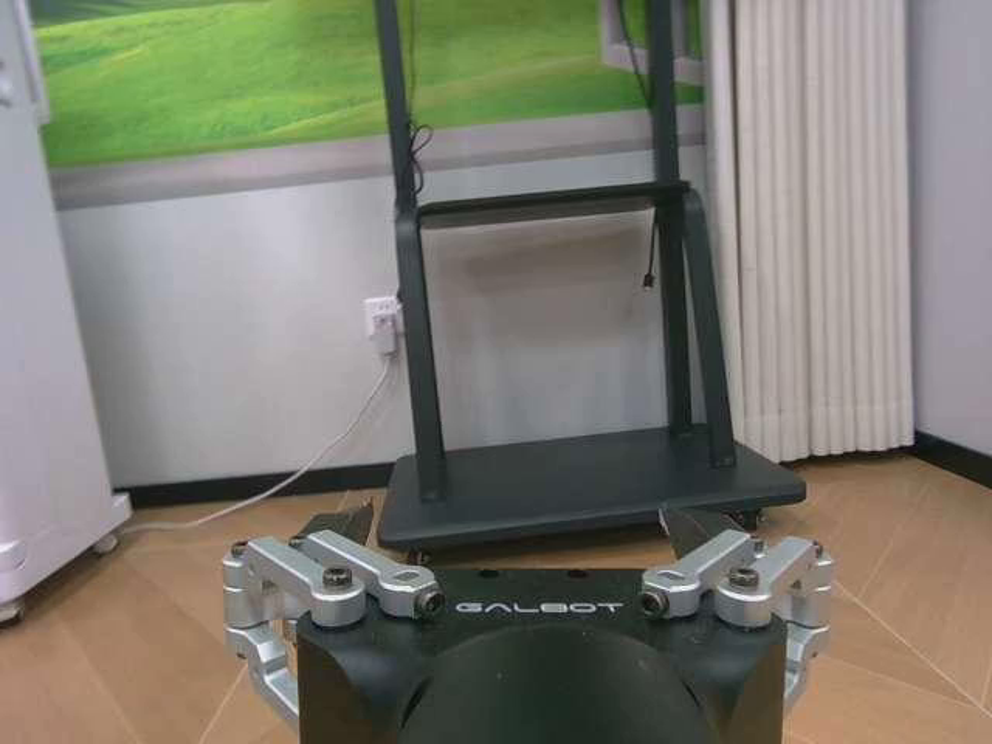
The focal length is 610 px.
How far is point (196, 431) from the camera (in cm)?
138.8
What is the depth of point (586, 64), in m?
1.27
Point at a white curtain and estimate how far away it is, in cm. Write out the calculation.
Pixel: (814, 216)
Edges: (718, 231), (909, 227)
Span in the image = sqrt((909 - 718)^2 + (231 - 227)^2) = 191 px
Actual span: about 37.3 cm
Depth = focal length * actual span / span in the image = 610 * 37.3 / 191 = 119.1 cm
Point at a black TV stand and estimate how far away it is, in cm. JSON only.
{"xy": [582, 475], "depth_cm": 111.7}
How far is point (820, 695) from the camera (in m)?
0.64
